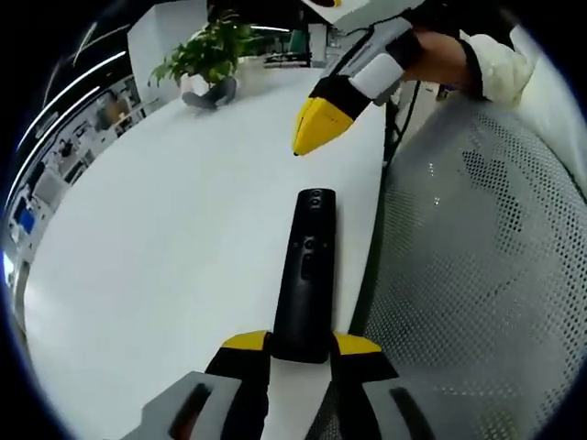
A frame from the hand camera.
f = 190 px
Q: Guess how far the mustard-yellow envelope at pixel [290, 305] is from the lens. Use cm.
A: not in view
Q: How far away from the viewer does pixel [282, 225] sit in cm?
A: 18.1
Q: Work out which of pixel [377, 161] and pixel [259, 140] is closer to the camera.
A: pixel [377, 161]
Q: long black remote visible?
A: yep
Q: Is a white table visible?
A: yep
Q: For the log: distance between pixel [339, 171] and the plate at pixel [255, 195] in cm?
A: not in frame
